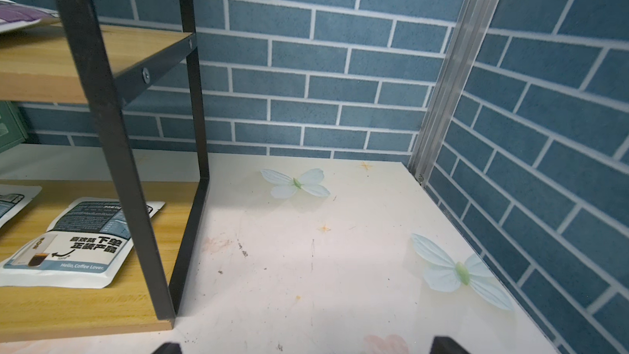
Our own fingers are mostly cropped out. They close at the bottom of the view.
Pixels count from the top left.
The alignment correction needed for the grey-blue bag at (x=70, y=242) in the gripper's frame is 21 centimetres to the left and 5 centimetres down.
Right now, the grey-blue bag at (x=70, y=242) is 26 centimetres from the gripper tips.
